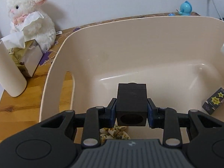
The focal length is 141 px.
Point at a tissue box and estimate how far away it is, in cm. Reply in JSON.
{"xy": [24, 56], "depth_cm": 28.5}
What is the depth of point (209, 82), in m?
0.265
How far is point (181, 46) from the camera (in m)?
0.273
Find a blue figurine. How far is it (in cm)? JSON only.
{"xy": [185, 7], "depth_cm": 46.0}
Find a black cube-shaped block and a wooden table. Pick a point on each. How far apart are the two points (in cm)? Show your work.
Black cube-shaped block: at (131, 101), depth ≈ 13.5 cm
Wooden table: at (19, 110), depth ≈ 23.3 cm
Offset in the image plane ≈ 26.6 cm
Depth offset = 23.3 − 13.5 = 9.8 cm
Total distance = √(offset in the image plane² + depth offset²) = √(26.6² + 9.8²) = 28.3 cm
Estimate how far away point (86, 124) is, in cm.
7.6
